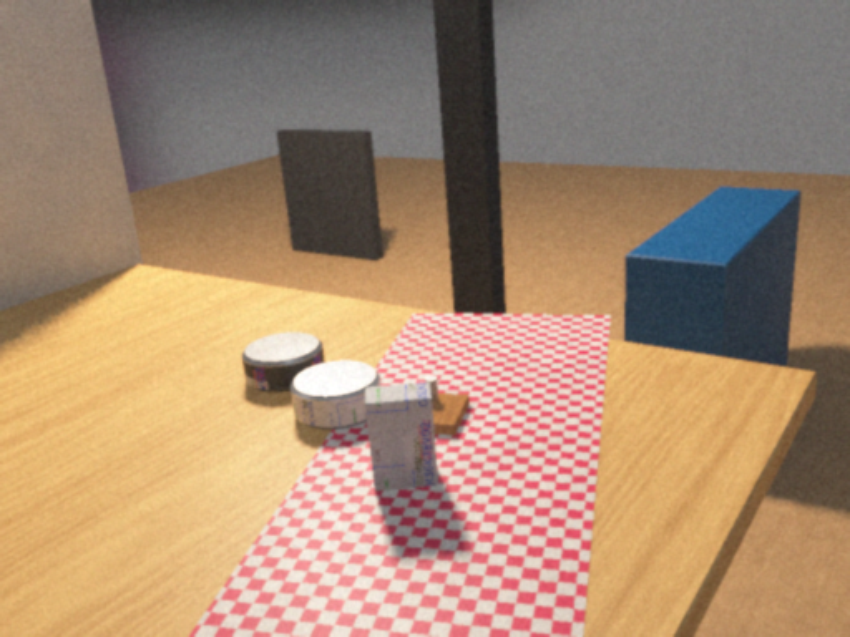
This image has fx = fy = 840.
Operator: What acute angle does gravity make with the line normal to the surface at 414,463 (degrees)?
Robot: 90
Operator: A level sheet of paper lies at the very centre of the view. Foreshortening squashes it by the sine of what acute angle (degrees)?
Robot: 20
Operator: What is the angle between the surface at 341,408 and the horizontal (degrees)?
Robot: 89
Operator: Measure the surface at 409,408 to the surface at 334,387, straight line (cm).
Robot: 14.9
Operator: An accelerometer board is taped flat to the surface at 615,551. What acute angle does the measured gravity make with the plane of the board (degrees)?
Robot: 90
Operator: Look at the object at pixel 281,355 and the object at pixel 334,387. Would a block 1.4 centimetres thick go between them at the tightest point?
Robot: Yes
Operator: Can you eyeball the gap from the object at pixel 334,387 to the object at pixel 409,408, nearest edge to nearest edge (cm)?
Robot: 8.2
